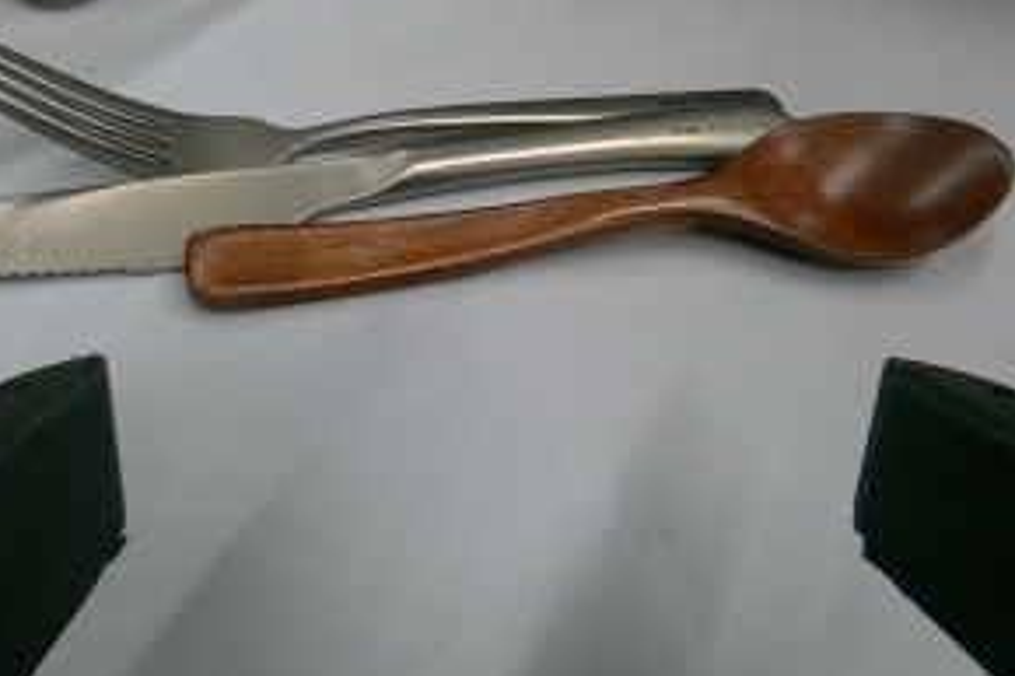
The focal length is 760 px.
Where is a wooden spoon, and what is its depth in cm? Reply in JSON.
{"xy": [859, 187], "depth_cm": 16.8}
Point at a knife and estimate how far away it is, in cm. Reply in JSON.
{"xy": [96, 229], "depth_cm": 14.6}
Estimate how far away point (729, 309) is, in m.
0.16
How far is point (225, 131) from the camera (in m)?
0.17
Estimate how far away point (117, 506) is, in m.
0.08
